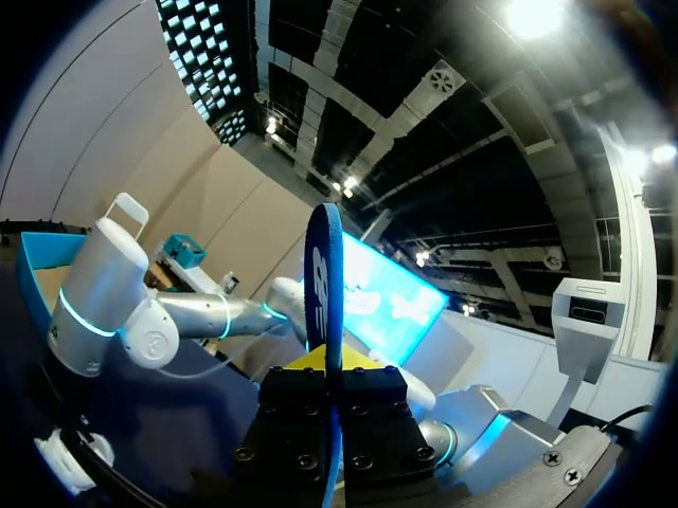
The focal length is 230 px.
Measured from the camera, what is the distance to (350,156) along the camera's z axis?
6.475 meters

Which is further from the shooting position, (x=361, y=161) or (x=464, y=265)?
(x=464, y=265)

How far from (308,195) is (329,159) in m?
1.858

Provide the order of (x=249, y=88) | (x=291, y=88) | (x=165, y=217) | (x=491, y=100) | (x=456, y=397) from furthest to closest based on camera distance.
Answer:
(x=249, y=88) > (x=291, y=88) > (x=491, y=100) > (x=165, y=217) > (x=456, y=397)

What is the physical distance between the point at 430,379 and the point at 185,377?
7.917ft

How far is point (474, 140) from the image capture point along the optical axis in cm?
370.0

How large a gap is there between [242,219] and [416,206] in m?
5.729

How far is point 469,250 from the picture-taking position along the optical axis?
6.358 metres

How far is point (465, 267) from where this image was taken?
22.864 feet

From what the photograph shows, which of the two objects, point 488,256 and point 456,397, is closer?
point 456,397

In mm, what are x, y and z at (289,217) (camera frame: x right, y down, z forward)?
(-470, -417, 2169)

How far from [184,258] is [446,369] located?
2866mm

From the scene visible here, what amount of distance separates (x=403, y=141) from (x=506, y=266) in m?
4.922

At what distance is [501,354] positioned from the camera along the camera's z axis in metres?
1.788

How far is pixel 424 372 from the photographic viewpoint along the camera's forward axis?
2.140 metres

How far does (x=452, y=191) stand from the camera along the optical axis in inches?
203.27

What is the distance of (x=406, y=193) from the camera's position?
20.799 ft

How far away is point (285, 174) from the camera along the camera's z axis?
818.5 centimetres

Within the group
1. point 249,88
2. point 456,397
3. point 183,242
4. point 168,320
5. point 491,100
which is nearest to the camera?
point 168,320

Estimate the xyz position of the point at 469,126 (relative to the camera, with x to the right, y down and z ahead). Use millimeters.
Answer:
(2807, -2816, 3507)

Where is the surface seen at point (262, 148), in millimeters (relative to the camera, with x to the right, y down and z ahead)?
(-3048, -4515, 7979)

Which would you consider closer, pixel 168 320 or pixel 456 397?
pixel 168 320

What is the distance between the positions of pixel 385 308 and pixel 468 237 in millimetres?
5884
